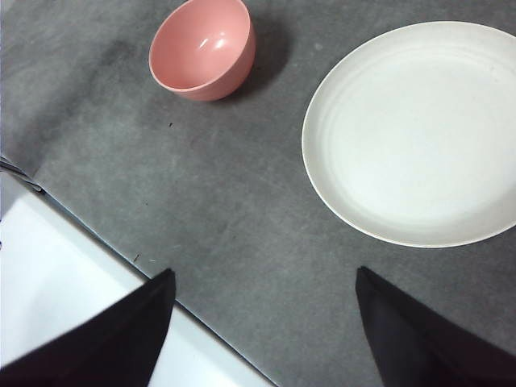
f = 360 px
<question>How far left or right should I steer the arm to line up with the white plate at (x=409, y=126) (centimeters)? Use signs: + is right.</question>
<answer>+12.6</answer>
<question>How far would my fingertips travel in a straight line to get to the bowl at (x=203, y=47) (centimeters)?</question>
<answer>37.2</answer>
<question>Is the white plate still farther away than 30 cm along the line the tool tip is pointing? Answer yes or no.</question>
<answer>no</answer>
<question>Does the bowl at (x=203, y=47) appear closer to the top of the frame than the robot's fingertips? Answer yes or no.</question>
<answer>yes</answer>
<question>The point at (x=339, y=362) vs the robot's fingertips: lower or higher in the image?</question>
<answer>lower</answer>
